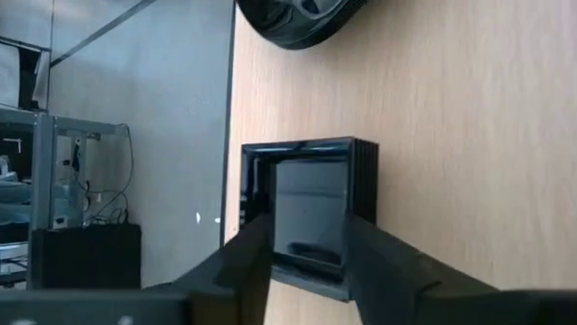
The square plate at (309, 213): how far in front of the fingers, along the direction the hand points?
Answer:
~20mm.
